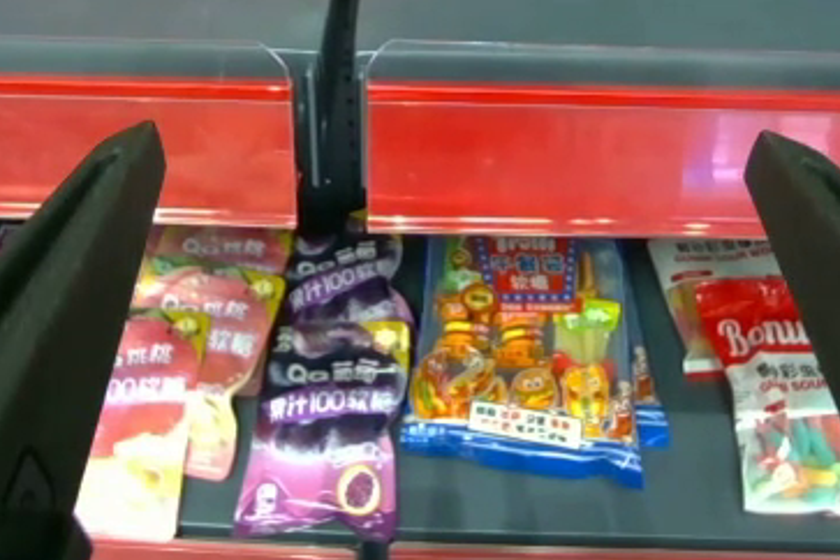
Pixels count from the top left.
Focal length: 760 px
Compared to 2 in, is the purple packet at (320, 466) wider? Reply YES or NO.
YES
Tell me the distance from the viewpoint to the purple packet at (320, 466).
roughly 21.8 in
How long is the purple packet at (320, 466)?
roughly 5.9 in
